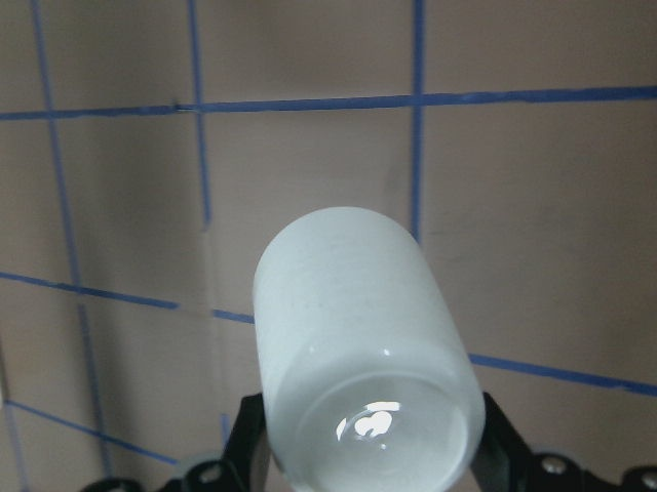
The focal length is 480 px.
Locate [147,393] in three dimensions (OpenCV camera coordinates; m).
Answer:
(-0.254, 0.205, 0.663)

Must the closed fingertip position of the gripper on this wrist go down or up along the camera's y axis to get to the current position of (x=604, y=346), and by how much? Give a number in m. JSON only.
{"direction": "down", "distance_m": 0.028}

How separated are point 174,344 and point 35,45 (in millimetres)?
423

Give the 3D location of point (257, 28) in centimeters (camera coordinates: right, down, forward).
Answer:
(-7.3, -21.6, 47.2)

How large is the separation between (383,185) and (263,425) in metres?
0.34

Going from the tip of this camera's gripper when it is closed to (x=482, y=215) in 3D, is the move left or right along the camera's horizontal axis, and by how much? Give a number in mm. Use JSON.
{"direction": "right", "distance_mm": 122}

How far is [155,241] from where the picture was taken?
1.946 ft

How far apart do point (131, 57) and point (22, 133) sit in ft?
0.76

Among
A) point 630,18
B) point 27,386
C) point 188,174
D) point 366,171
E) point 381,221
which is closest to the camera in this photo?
point 381,221

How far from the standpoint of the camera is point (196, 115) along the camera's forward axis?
52.6 cm

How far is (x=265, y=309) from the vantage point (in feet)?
0.50

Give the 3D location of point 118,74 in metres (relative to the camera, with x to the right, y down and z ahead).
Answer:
(-0.249, -0.202, 0.559)

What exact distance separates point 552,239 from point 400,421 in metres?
0.33

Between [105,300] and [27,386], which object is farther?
[27,386]

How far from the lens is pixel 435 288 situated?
6.15 inches

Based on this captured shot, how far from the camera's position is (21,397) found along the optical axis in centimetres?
80.6

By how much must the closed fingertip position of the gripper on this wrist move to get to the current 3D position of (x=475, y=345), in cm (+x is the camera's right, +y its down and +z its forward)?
(12.5, 3.6, 28.9)

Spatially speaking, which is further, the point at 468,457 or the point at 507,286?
the point at 507,286

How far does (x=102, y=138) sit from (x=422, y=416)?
1.936 ft

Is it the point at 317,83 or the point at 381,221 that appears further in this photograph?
the point at 317,83

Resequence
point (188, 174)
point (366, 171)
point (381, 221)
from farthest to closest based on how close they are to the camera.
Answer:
point (188, 174), point (366, 171), point (381, 221)

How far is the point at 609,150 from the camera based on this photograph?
0.37 meters

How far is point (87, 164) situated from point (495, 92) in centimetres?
49.9

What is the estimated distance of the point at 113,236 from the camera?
0.62 meters

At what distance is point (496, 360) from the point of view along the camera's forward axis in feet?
1.46

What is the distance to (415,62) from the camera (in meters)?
0.42

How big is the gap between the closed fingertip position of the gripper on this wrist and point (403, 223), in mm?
309
